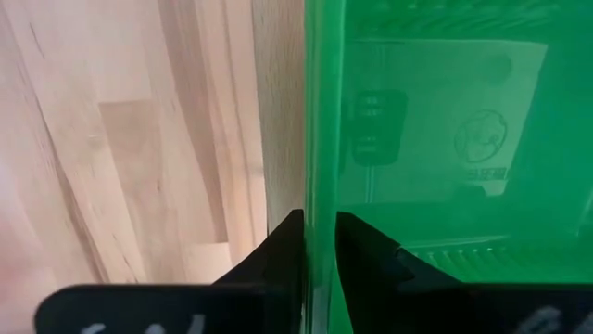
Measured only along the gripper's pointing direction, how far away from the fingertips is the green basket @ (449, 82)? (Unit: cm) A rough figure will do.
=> Along the gripper's pointing direction, the green basket @ (449, 82) lies ahead of the fingertips by 8 cm.
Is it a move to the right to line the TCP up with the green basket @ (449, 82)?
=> Yes
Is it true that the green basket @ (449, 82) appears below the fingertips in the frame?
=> No.
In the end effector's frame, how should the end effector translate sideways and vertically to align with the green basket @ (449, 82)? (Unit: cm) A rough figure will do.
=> In the gripper's own frame, pointing the fingers straight at the green basket @ (449, 82) calls for a shift of 8 cm to the right and 4 cm up.
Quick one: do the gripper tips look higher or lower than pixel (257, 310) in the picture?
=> In the picture, the gripper tips appear higher than pixel (257, 310).
